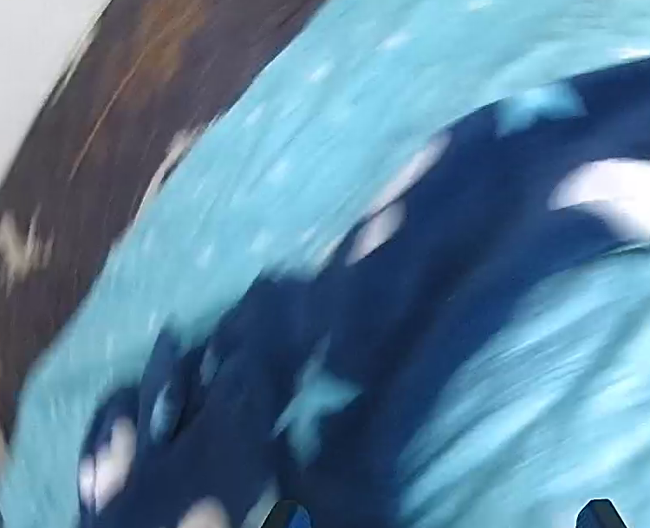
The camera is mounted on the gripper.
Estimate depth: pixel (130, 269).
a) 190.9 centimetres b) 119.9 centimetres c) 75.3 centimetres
c
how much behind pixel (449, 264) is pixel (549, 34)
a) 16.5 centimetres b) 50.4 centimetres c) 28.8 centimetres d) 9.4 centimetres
a
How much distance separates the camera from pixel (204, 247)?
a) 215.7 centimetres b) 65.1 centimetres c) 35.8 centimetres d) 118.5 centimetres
b
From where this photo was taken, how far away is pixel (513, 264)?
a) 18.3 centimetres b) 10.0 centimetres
a
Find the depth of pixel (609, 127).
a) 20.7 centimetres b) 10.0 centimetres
a
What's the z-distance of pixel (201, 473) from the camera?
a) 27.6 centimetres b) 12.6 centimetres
a
